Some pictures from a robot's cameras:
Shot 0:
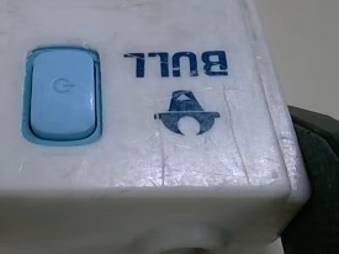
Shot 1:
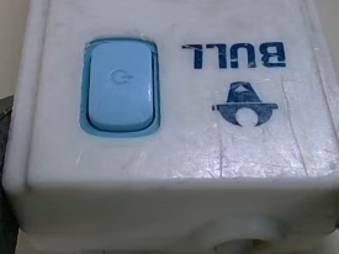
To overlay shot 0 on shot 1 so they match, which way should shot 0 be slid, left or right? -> right
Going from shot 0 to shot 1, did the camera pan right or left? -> left
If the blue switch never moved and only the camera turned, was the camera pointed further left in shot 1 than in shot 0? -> yes
